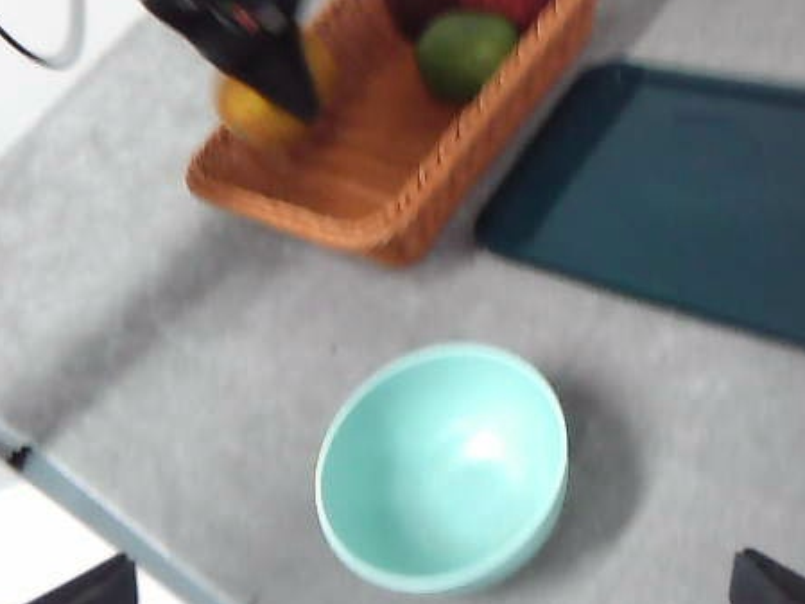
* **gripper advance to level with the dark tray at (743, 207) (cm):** 33.4
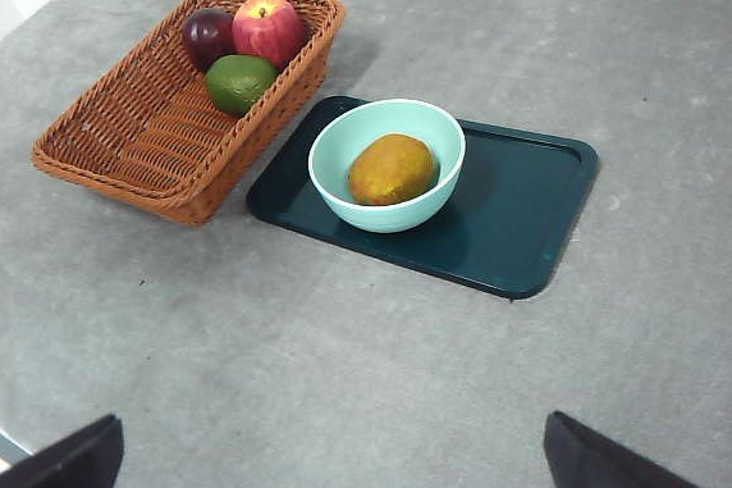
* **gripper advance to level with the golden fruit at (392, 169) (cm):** 34.1
